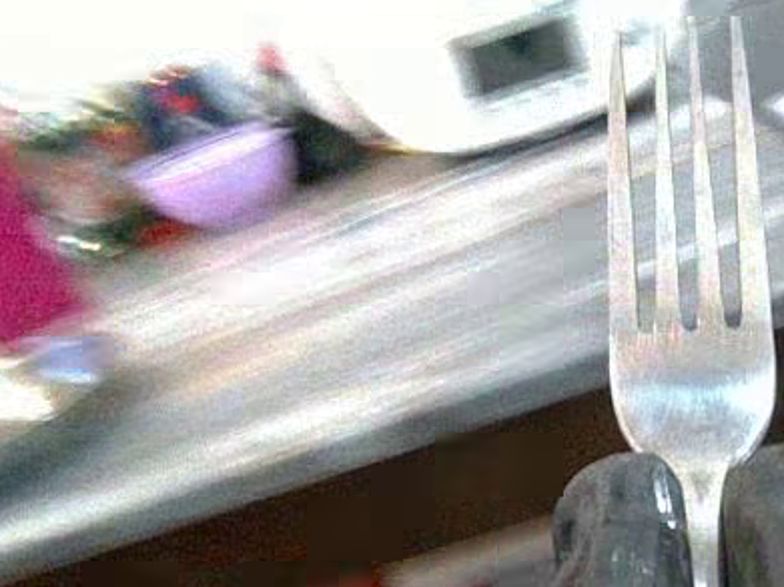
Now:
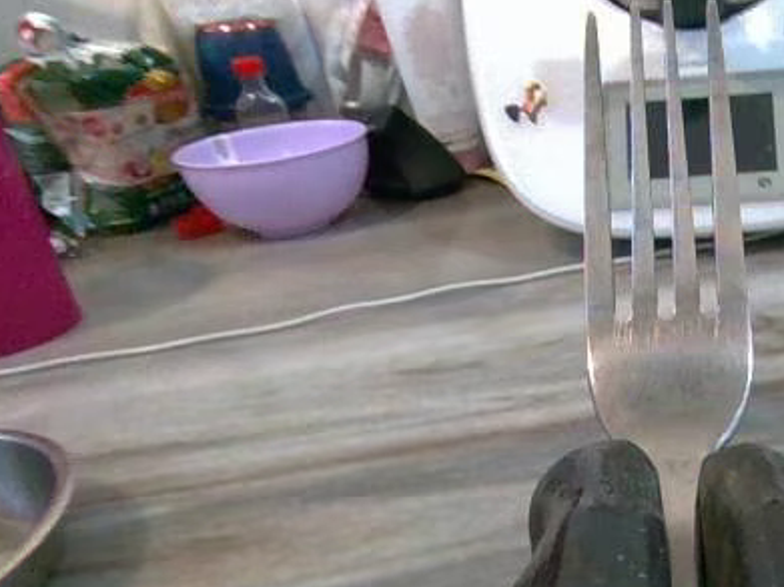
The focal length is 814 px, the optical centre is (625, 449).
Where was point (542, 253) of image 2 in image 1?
[431, 182]
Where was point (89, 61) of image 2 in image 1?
[56, 126]
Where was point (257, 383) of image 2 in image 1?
[237, 297]
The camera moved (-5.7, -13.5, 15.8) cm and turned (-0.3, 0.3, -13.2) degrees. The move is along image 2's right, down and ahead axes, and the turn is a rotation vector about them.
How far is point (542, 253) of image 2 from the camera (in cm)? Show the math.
Match in image 1: (431, 182)
Lens distortion: small
Without the rotation = (431, 182) rotated by (0.3, -0.3, 13.2) degrees = (493, 139)
Parallax in y = 139 - 253 = -114 px
Pixels from centre = 139 - 449 = -310 px
Depth = (focal length * move down - pixels from centre * move ahead) / parallax = (814 * (-13.5) - (-310) * 15.8) / (-114) = (-10989 - (-4898)) / (-114) = -6091 / (-114) = 53.4 cm
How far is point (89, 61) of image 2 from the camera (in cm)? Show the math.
Match in image 1: (56, 126)
Lens distortion: small
Without the rotation = (56, 126) rotated by (0.3, -0.3, 13.2) degrees = (138, -3)
Parallax in y = -3 - 61 = -64 px
Pixels from centre = -3 - 449 = -452 px
Depth = (focal length * move down - pixels from centre * move ahead) / parallax = (814 * (-13.5) - (-452) * 15.8) / (-64) = (-10989 - (-7141.6)) / (-64) = -3847.4 / (-64) = 60.1 cm
